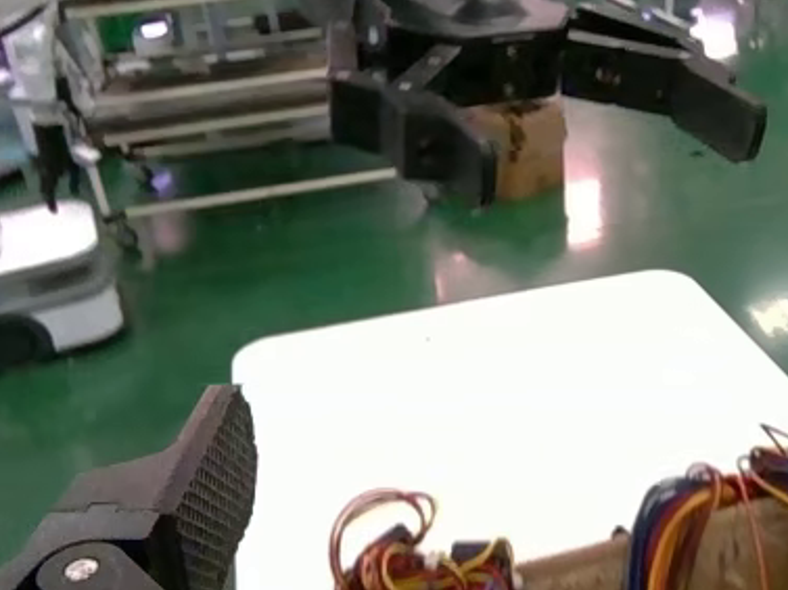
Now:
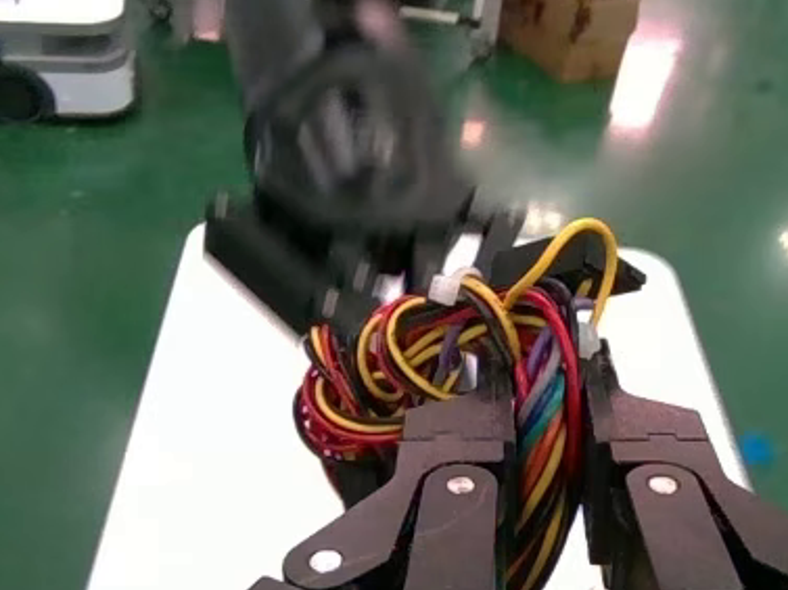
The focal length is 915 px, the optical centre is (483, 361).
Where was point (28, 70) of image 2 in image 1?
[20, 315]
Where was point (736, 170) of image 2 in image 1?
[699, 234]
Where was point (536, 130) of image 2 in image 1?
[504, 245]
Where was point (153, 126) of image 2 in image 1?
[146, 339]
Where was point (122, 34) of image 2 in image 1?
[99, 263]
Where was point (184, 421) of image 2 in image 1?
[282, 509]
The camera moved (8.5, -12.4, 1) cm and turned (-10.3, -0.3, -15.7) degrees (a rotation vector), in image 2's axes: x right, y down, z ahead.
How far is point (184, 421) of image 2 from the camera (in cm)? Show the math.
Match in image 1: (282, 509)
Lens distortion: small
With the camera's turn undone = (282, 509) rotated by (10.3, 0.3, 15.7) degrees = (278, 287)
Parallax in y = 287 - 421 = -134 px
Pixels from centre = 287 - 361 = -74 px
Depth = (focal length * move down - pixels from centre * move ahead) / parallax = (915 * (-12.4) - (-74) * 1) / (-134) = (-11346 - (-74)) / (-134) = -11272 / (-134) = 84.1 cm
